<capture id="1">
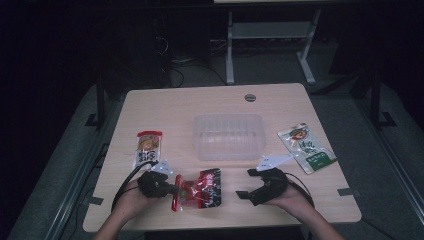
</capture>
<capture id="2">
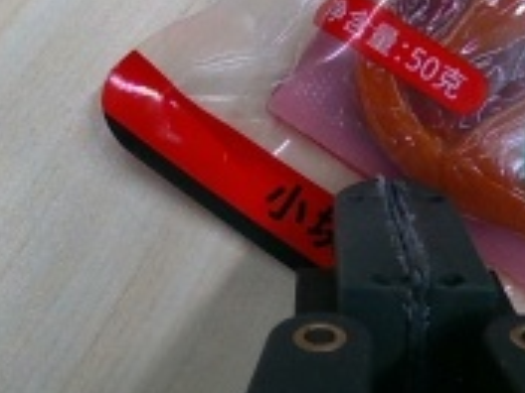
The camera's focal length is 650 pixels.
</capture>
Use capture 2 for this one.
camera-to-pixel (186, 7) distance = 126mm.
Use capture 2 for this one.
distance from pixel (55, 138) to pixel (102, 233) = 19mm.
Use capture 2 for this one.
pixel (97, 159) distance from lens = 118mm.
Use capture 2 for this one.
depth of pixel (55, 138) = 119mm.
